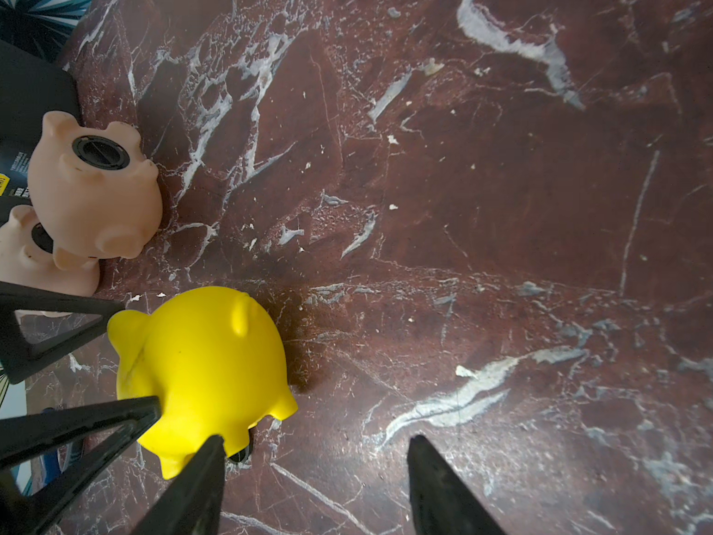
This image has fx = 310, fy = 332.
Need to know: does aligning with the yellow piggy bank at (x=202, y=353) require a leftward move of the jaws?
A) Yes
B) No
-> A)
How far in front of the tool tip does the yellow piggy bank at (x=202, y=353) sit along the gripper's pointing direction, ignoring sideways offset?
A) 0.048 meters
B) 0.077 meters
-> B)
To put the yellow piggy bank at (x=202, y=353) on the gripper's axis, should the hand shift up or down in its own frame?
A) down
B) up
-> A)
